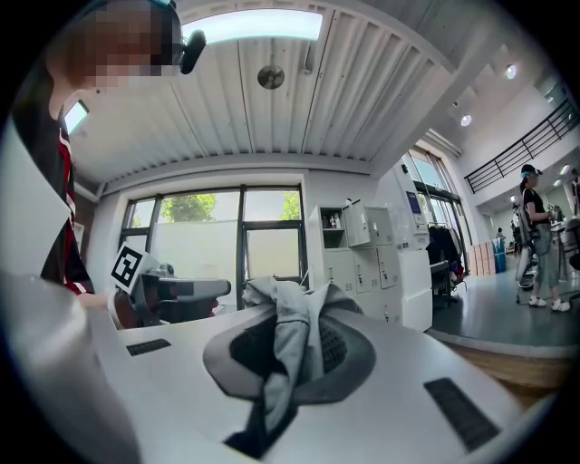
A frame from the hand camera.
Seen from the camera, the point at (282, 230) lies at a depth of 7.2 feet.
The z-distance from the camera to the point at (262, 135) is 5.5 feet.
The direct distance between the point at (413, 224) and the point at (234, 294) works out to 11.1 feet.
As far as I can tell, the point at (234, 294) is 6.0 feet from the camera.
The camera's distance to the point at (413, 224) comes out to 7.1 feet.
